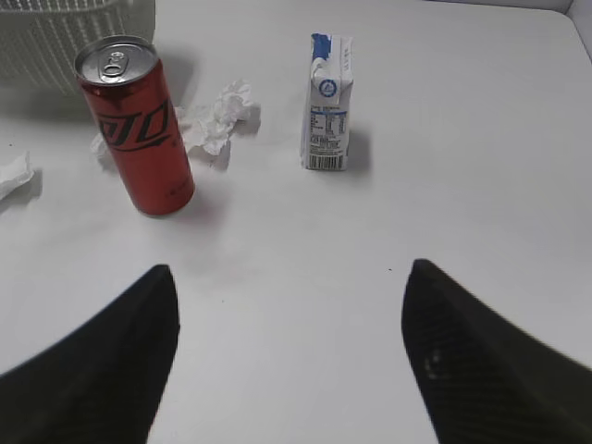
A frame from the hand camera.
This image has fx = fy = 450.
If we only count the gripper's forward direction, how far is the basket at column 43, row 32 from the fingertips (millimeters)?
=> Roughly 302 mm ahead of the tips.
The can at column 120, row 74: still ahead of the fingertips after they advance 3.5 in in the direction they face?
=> yes
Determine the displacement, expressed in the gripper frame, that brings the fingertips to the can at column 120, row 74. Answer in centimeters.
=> In the end effector's own frame, reaching the can at column 120, row 74 takes a move of 11 cm to the left, 3 cm up and 20 cm forward.
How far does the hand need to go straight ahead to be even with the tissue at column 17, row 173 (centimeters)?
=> About 28 cm.
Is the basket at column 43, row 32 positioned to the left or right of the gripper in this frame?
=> Easy: left.
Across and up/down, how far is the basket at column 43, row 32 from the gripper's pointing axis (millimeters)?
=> Aligning the claw with the basket at column 43, row 32 in the end effector's frame takes 197 mm to the left and 47 mm up.
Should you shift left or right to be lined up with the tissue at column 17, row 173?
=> That's left.
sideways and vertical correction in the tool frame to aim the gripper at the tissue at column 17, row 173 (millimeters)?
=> It's 237 mm to the left and 67 mm down in the gripper's frame.
